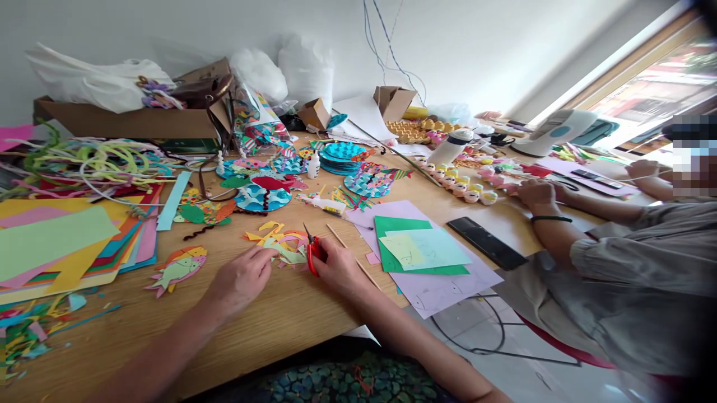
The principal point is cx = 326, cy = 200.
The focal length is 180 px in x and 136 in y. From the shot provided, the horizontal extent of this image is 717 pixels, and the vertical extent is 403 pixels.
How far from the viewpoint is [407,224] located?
0.43 m

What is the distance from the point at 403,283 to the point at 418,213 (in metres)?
0.24

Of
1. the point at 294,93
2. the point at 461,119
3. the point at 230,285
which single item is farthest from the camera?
the point at 461,119

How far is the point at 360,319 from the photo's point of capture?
25.9 cm

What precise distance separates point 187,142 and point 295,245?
0.52 m

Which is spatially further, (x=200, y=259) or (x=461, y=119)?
(x=461, y=119)

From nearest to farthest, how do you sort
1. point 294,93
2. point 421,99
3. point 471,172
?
1. point 471,172
2. point 294,93
3. point 421,99

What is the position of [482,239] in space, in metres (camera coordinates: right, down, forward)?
(0.379, 0.125, 0.427)

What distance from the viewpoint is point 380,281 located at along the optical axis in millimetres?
319

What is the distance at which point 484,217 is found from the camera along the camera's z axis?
1.639ft

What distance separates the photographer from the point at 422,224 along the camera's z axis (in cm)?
43.4

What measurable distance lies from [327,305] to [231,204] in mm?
340

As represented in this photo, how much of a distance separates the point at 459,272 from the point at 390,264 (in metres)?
0.14

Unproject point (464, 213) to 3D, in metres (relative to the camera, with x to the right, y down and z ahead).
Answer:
(0.393, 0.049, 0.501)

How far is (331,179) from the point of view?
553 mm

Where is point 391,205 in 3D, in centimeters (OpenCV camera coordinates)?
(17.7, 1.6, 48.7)

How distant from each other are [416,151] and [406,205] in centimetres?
48.3

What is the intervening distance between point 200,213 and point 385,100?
3.584ft

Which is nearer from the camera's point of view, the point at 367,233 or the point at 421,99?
the point at 367,233

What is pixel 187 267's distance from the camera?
0.991 feet

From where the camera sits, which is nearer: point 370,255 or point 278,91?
point 370,255

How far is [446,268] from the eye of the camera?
34.9 cm

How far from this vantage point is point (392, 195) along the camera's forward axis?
0.53 m
